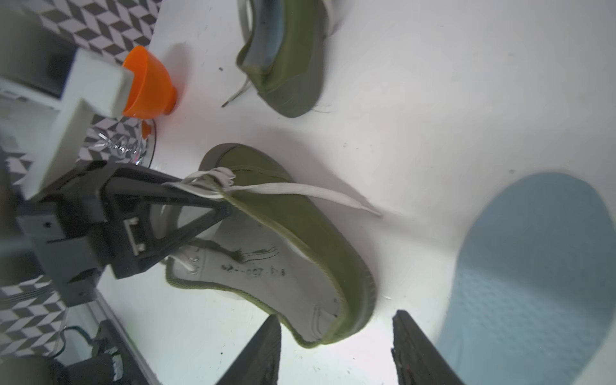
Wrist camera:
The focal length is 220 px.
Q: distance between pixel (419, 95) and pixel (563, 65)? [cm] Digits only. 8.9
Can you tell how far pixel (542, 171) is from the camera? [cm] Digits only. 14.4
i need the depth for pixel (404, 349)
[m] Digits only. 0.077
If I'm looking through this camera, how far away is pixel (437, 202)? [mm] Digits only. 170
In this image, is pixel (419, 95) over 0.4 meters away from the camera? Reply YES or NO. NO
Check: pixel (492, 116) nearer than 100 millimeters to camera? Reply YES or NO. NO
